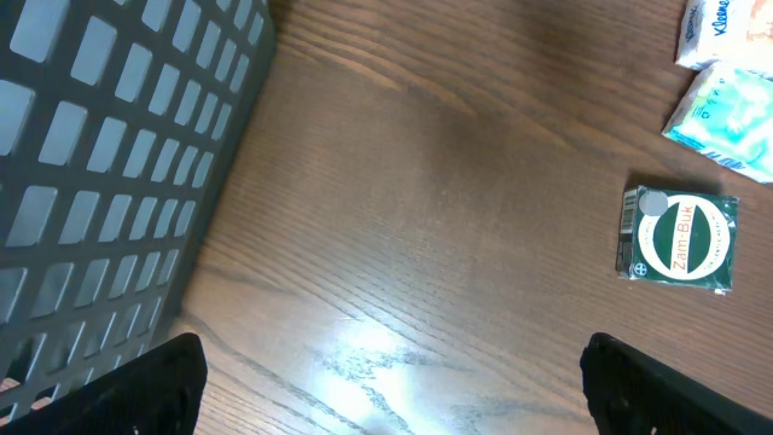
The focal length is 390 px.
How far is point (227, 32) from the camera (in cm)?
24.0
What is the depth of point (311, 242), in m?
0.31
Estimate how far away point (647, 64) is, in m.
0.29
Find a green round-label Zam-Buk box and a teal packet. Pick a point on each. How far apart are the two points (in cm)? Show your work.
Green round-label Zam-Buk box: pixel (678, 224), depth ≈ 25.6 cm
Teal packet: pixel (720, 122), depth ≈ 25.3 cm
Difference in the image plane ≈ 7.1 cm
Depth difference = 25.6 − 25.3 = 0.3 cm
Total distance = √(difference in the image plane² + depth difference²) = √(7.1² + 0.3²) = 7.1 cm
